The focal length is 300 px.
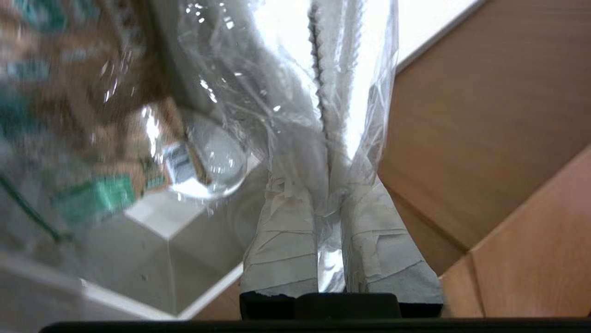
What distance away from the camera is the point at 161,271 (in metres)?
0.39
